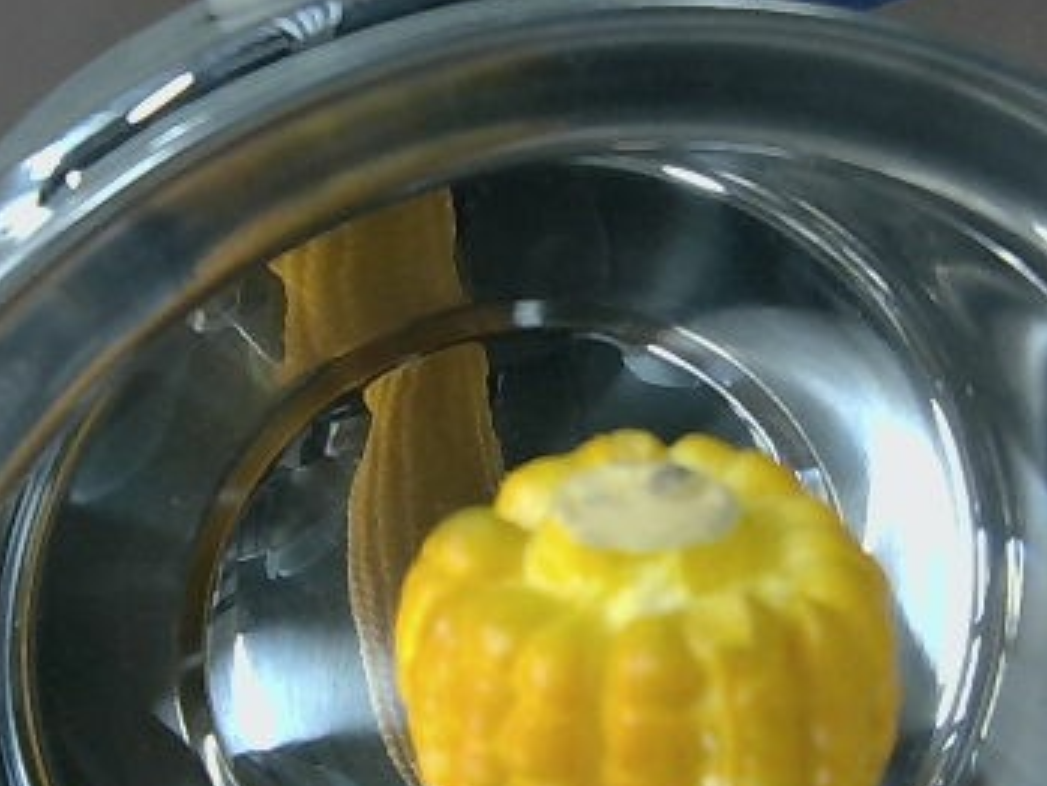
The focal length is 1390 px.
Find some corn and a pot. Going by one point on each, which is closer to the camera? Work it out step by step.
Corn: pixel (646, 649), depth ≈ 12.0 cm
Pot: pixel (58, 733), depth ≈ 23.3 cm
Comparison: 12.0 < 23.3
Closer: corn
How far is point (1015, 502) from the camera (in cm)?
24.9
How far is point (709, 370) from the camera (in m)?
0.265
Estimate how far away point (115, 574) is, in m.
0.238
